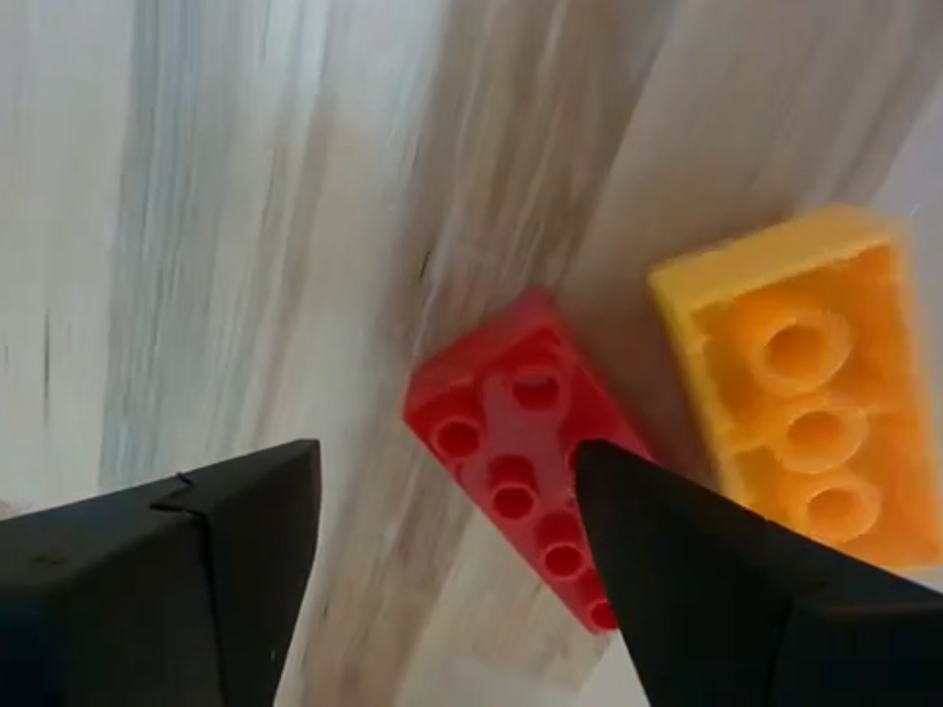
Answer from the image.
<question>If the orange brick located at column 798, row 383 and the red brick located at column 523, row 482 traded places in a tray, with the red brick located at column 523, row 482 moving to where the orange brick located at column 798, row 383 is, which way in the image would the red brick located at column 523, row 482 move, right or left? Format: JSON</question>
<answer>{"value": "right"}</answer>
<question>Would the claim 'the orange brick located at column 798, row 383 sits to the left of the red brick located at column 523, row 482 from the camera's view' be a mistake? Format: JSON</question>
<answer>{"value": "yes"}</answer>
